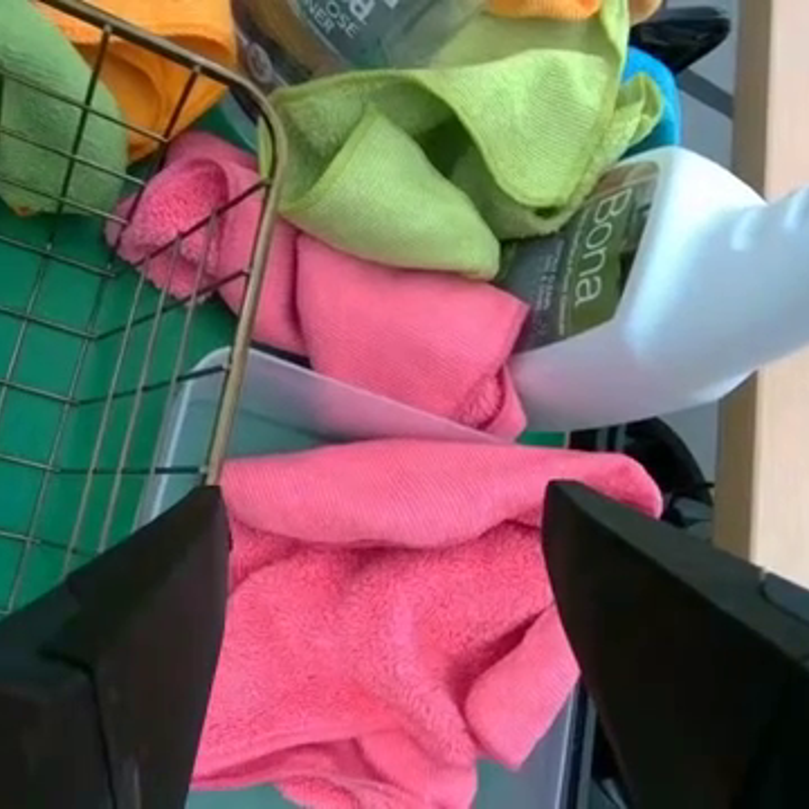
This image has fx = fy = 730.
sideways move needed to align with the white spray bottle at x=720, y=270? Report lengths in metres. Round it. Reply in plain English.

The TCP must translate sideways to align with the white spray bottle at x=720, y=270, by 0.13 m to the right.

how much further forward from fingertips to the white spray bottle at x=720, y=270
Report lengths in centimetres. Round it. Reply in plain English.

The fingertips would come level with the white spray bottle at x=720, y=270 after a forward move of 15 cm.

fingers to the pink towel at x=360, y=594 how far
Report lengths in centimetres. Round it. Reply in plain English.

The straight-line distance between the gripper tips and the pink towel at x=360, y=594 is 19 cm.

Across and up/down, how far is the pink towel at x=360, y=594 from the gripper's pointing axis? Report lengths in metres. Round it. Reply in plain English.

The sideways and vertical offset from the gripper's axis to the pink towel at x=360, y=594 is 0.01 m to the right and 0.12 m down.

